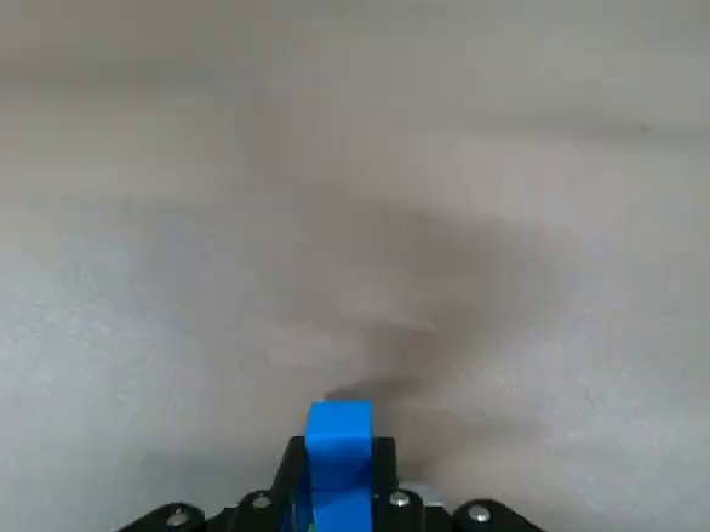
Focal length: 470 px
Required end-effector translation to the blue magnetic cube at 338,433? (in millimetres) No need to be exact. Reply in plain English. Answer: In the end effector's own frame, reaching the blue magnetic cube at 338,433 takes a move of 1 millimetre left, 16 millimetres up and 19 millimetres back.
